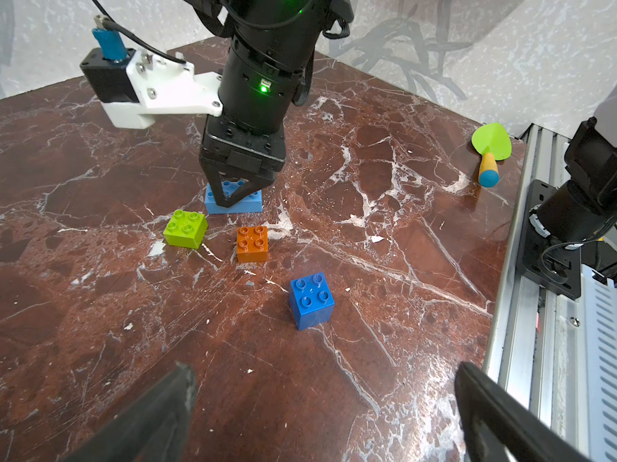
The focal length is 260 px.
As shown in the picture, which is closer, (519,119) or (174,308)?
(174,308)

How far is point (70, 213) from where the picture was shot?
0.305 metres

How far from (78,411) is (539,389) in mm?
389

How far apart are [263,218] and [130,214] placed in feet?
0.489

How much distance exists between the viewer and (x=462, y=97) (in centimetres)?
58.6

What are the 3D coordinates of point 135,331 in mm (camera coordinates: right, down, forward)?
(-151, 83, 239)

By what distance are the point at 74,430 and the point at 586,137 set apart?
0.528 m

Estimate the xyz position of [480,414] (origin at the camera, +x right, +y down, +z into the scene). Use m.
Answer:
(0.053, 0.052, 0.076)

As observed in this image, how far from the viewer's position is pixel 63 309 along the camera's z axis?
246mm

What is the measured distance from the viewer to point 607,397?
22.9 cm

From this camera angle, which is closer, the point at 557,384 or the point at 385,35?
the point at 557,384

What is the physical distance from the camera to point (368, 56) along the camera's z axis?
65.8 cm

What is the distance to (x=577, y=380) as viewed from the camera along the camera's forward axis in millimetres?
236

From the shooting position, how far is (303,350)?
240 millimetres

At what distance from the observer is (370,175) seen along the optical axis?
0.389 metres

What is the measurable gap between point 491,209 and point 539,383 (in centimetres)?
22.0

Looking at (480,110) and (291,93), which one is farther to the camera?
(480,110)
